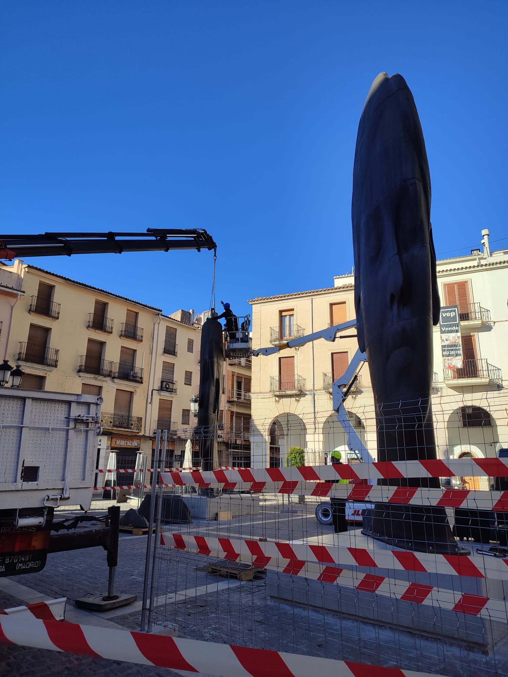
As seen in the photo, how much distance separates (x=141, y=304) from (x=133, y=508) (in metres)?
21.1

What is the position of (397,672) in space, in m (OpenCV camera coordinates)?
(0.51, 1.20, 1.67)

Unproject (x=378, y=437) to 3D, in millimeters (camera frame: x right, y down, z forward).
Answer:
(1446, 1147, 5445)

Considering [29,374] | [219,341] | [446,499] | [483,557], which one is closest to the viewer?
[483,557]

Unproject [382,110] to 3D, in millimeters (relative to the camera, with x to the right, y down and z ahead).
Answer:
(1771, -3140, 6441)

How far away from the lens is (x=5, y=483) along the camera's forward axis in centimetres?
412

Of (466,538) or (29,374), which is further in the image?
(29,374)

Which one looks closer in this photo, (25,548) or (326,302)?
(25,548)

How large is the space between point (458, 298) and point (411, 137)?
21.2 metres

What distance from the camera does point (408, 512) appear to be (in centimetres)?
476

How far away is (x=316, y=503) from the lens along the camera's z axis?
745 centimetres

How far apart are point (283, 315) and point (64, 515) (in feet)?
65.4

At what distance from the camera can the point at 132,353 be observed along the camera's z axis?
30438 mm

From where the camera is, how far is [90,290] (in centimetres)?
2839

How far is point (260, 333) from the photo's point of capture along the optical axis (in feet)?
98.6

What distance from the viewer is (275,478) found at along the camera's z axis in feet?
13.5

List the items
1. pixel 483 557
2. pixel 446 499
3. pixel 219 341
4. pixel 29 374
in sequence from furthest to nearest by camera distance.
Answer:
1. pixel 29 374
2. pixel 219 341
3. pixel 446 499
4. pixel 483 557

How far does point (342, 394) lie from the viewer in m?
12.4

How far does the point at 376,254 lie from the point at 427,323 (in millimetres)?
1211

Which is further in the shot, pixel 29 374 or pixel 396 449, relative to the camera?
pixel 29 374

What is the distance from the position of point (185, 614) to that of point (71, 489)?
5.27 feet

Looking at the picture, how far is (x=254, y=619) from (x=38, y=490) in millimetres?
2352

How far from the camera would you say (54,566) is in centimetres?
702
